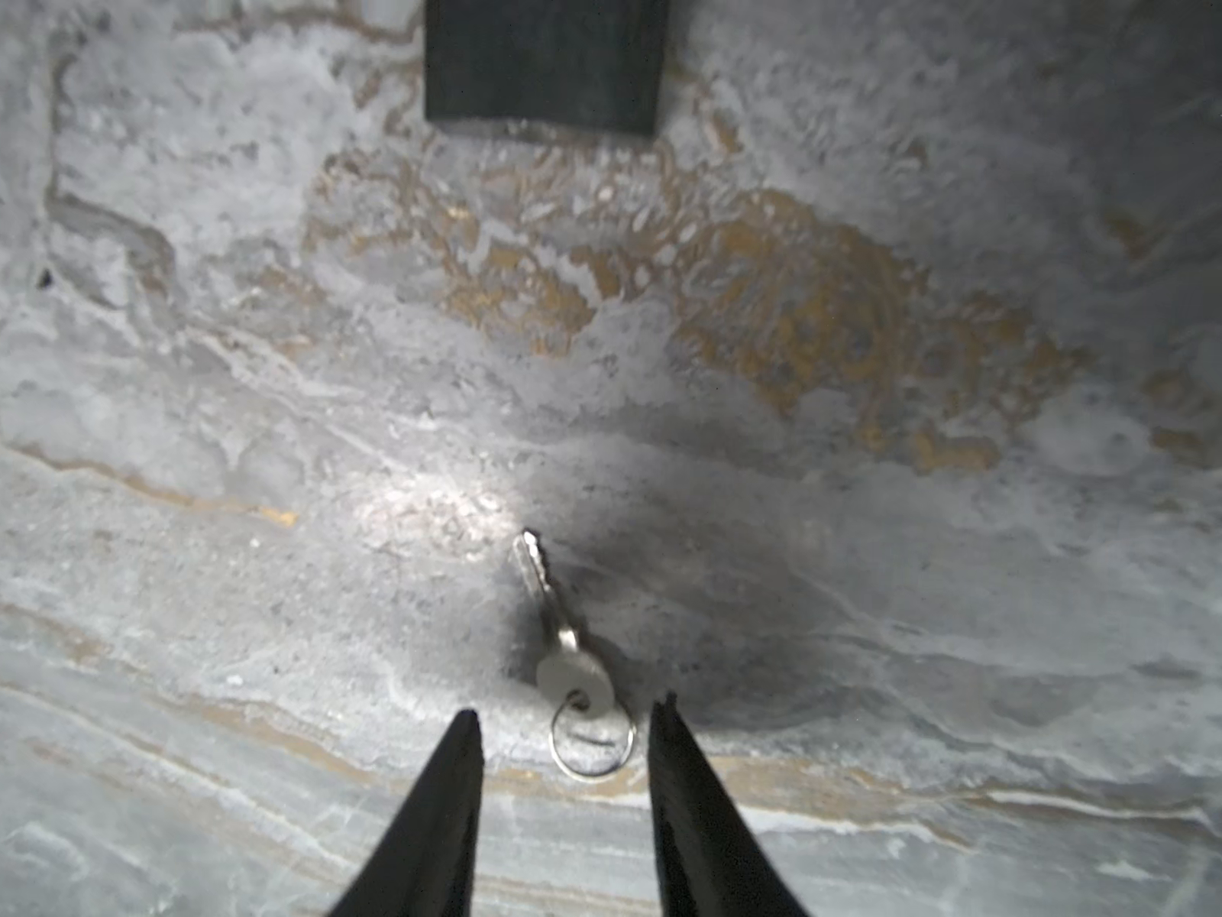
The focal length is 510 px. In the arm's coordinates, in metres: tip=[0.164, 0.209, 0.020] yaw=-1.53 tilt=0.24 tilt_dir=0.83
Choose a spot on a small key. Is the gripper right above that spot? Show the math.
Small key: at (573, 679)
Spot straight below the gripper: (571, 685)
Gap right in the image ~ 0.000 m
Gap up in the image ~ 0.002 m
Image right, in the arm's axes = (cos(yaw), sin(yaw)) = (cos(-1.53), sin(-1.53)) = (0.041, -0.999)
Image up, in the arm's axes = (-sin(yaw), cos(yaw)) = (0.999, 0.041)
Move = gap right * image right + gap up * image up = 0.000 * (0.041, -0.999) + 0.002 * (0.999, 0.041) = (0.002, 0.000) m
New position = tip + move = (0.164, 0.209) + (0.002, 0.000) = (0.166, 0.209) m
Length of the move = sqrt(0.002**2 + 0.000**2) = 0.002 m
Lined up (within 0.02 m)? 0.002 < 0.02, so yes
